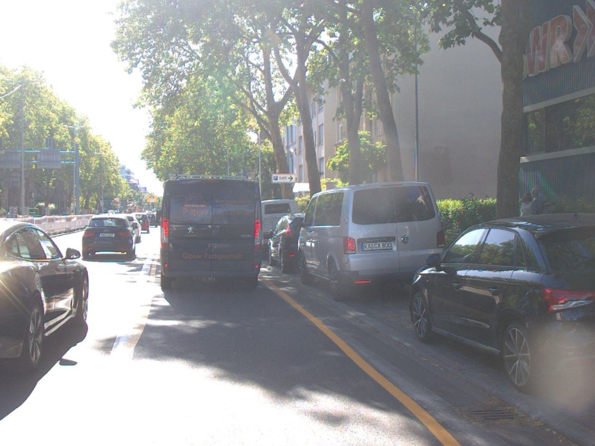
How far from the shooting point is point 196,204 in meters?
13.6

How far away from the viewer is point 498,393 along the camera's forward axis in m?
6.32

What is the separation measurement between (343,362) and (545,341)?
2285mm

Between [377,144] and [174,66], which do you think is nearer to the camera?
[174,66]

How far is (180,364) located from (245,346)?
3.82 feet

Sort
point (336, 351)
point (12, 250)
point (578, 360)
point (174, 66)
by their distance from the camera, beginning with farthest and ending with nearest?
1. point (174, 66)
2. point (336, 351)
3. point (12, 250)
4. point (578, 360)

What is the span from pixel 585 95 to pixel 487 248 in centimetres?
1764

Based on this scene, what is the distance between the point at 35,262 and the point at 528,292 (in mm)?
4807

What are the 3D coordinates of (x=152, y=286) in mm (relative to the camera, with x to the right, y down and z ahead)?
(-3035, 1265, 14740)

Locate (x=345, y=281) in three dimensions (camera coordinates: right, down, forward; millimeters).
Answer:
(809, 938, 11997)

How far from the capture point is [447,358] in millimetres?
7672

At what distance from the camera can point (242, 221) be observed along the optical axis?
13695mm

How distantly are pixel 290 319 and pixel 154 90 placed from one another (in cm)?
3154

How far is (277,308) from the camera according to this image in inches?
458

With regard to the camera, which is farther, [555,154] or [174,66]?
[174,66]

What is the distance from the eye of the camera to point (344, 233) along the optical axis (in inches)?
468

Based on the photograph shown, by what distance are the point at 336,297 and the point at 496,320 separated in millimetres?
6224

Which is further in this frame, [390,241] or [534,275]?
[390,241]

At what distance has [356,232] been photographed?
11.9 m

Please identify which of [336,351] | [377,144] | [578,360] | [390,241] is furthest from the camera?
[377,144]

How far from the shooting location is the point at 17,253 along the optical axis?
6740mm

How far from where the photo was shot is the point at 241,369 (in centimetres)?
725

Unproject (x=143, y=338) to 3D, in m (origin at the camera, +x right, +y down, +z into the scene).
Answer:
(-1.91, 1.36, 8.73)
